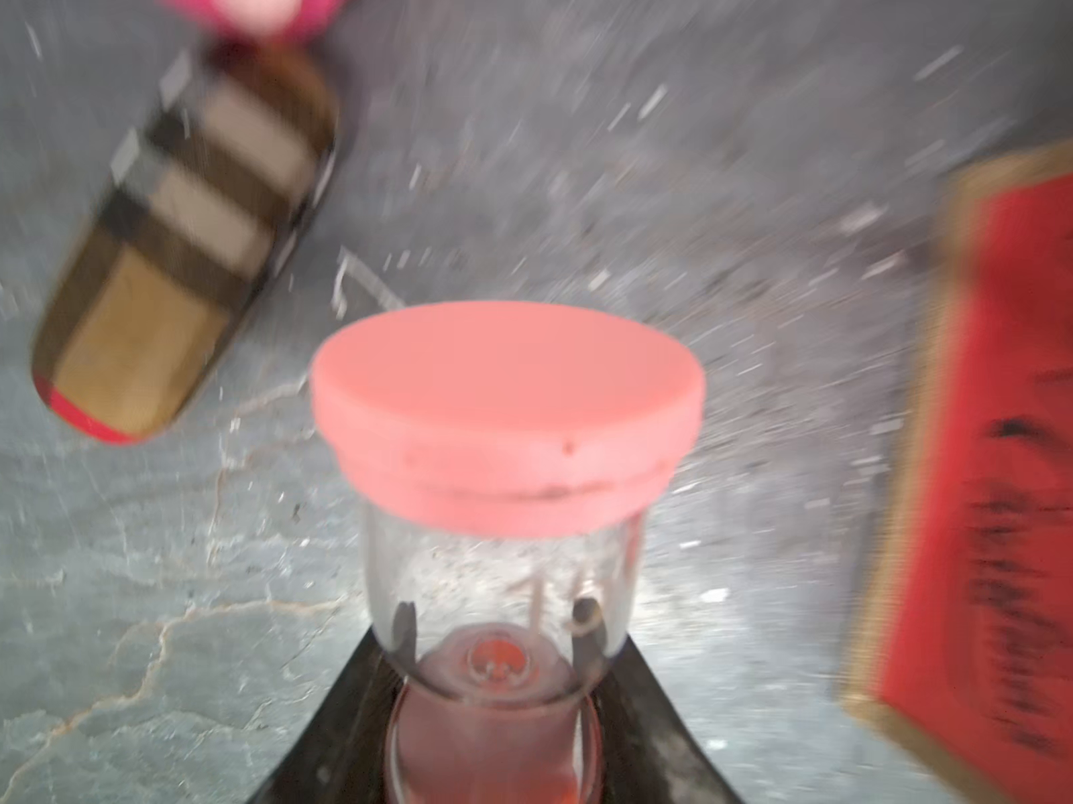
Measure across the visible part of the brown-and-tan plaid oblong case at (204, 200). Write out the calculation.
Actual size ≈ 15.2 cm
Edges: (82, 430), (286, 48)
Apparent size = √((286 - 82)² + (430 - 48)²) = 433 px
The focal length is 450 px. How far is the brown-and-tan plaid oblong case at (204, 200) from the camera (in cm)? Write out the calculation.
Distance = focal length × actual size / apparent size = 450 × 15.2 / 433 = 15.8 cm
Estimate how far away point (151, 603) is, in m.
0.205
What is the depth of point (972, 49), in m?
0.207
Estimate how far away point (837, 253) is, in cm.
21.0
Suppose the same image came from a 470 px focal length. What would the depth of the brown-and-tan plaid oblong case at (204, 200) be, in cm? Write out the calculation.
Distance = focal length × actual size / apparent size = 470 × 15.2 / 433 = 16.5 cm
